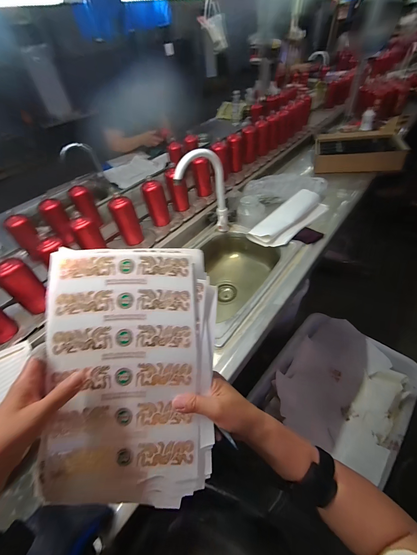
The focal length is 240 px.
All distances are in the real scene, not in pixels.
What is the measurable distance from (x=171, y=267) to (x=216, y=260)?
64.1cm

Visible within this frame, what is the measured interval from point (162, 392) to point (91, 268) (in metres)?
0.192

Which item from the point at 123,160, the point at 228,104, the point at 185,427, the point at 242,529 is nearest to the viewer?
the point at 185,427

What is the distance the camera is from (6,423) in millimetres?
249

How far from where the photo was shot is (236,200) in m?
1.014

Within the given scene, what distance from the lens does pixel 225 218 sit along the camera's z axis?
0.905 m

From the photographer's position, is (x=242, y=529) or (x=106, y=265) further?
(x=242, y=529)

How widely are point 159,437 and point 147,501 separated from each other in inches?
3.11

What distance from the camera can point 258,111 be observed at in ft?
5.385

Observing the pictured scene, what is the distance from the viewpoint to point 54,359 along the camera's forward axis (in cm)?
30.4

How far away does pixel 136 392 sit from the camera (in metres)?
0.312

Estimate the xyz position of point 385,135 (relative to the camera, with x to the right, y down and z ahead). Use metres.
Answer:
(0.925, -0.745, 1.275)

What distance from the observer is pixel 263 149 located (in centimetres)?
146.3

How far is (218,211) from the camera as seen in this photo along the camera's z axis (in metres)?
0.905

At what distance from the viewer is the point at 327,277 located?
62.41 inches

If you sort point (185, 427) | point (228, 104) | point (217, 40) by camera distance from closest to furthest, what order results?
point (185, 427) < point (217, 40) < point (228, 104)

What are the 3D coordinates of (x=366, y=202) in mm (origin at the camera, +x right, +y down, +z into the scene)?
(1418, -676, 2188)

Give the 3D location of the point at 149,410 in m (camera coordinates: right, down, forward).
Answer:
(-0.076, 0.171, 0.312)

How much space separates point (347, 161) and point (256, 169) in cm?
43.8

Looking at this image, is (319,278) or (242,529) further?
(319,278)

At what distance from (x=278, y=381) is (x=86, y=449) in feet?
2.979

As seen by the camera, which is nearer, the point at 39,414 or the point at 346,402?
the point at 39,414

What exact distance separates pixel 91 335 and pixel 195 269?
0.534ft
